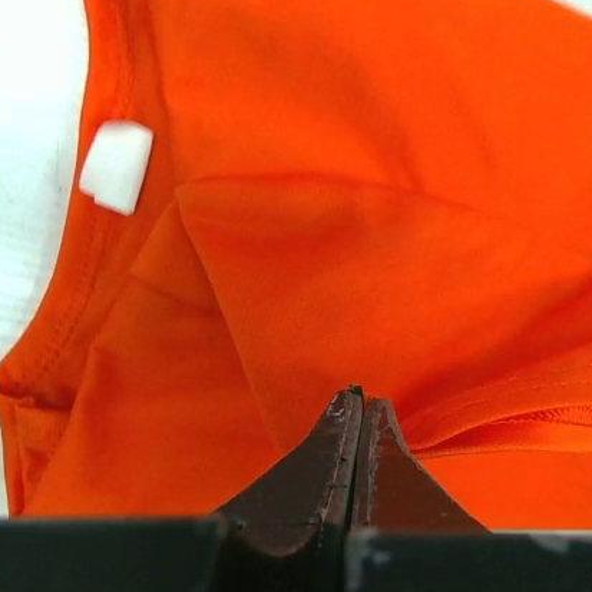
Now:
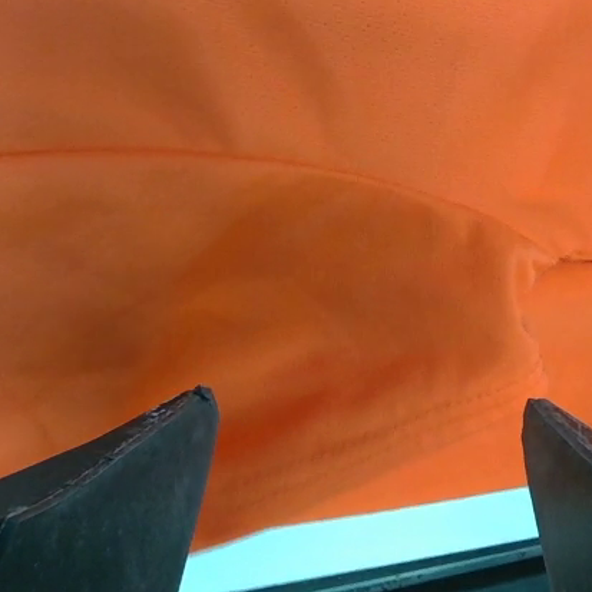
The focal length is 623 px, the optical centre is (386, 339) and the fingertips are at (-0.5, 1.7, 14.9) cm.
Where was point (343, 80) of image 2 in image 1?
[497, 157]
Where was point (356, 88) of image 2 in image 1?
[505, 163]
